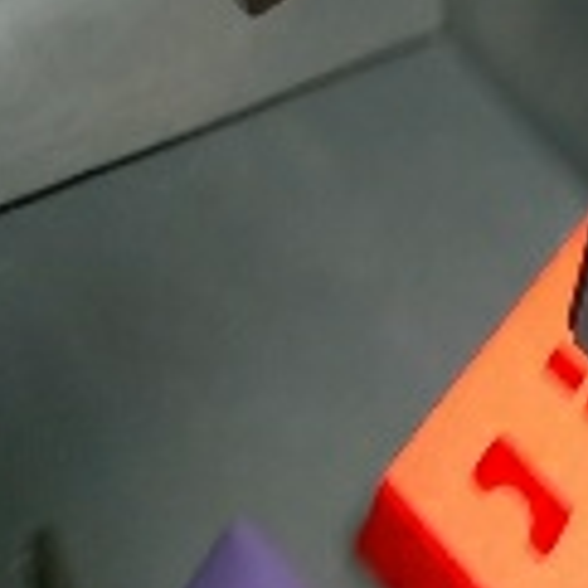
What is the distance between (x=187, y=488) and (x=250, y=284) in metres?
0.102

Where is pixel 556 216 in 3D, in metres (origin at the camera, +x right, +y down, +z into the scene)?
(0.184, -0.041, 0.515)

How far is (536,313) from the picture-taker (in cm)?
38.5

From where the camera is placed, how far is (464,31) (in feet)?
1.910

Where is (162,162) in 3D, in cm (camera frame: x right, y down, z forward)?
(-7.6, -5.8, 45.6)

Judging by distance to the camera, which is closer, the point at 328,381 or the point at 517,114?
the point at 328,381

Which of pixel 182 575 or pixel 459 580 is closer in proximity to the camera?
pixel 459 580

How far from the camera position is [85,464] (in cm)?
34.9

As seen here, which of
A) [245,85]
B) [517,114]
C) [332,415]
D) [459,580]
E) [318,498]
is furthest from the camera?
[517,114]

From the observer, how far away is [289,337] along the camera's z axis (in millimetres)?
409

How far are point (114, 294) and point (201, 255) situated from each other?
0.165 feet

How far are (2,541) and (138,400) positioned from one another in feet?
0.244

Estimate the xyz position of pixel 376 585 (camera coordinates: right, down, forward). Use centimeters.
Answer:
(3.8, 10.0, 34.6)

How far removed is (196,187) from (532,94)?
10.42 inches

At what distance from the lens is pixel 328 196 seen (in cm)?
47.2

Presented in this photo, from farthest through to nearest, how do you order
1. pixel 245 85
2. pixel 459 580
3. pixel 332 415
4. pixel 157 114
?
pixel 245 85 > pixel 157 114 > pixel 332 415 > pixel 459 580

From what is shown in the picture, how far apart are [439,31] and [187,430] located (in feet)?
1.145

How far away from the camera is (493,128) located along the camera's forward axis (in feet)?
1.807

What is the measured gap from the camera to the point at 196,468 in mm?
359

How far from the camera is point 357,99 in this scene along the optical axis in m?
0.529

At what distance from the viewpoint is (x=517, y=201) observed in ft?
1.685

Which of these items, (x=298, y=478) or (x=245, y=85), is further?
(x=245, y=85)

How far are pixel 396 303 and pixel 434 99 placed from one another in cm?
16.5
